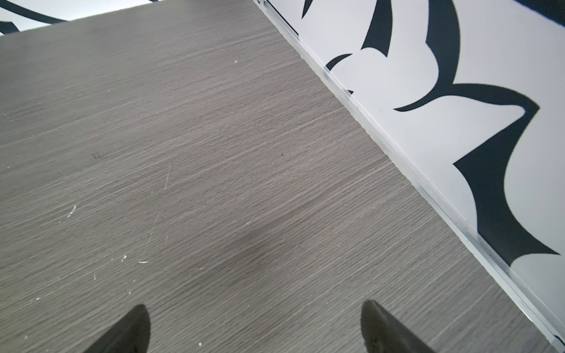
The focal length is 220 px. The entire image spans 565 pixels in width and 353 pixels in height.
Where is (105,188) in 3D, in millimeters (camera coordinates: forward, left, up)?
(208, 179, -12)

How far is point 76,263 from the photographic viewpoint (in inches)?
6.88

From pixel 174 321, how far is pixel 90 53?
36.2 cm

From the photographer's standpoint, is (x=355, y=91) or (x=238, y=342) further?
(x=355, y=91)

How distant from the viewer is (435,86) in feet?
0.869

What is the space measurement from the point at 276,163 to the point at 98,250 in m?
0.186

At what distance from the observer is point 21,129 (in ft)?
0.743

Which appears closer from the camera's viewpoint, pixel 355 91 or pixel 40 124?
pixel 40 124

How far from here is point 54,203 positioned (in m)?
0.194

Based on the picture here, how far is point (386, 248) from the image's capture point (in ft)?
0.727

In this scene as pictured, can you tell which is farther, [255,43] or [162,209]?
[255,43]

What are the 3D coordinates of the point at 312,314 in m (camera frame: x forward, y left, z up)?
(0.184, -0.024, -0.106)

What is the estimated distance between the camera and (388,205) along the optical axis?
245mm

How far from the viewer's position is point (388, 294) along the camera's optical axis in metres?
0.202

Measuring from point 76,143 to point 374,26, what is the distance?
37.8 centimetres

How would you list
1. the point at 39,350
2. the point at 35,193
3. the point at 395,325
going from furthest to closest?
the point at 35,193, the point at 39,350, the point at 395,325

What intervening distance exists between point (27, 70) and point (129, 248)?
30.0 centimetres

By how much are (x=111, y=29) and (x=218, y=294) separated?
0.409 metres

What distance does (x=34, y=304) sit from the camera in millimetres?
157

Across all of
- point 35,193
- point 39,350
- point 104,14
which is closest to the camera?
point 39,350

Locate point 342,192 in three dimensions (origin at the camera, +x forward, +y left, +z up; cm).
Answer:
(24.4, -6.2, -1.7)

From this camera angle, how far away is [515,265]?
265mm

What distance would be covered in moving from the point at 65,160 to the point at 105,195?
0.067 m
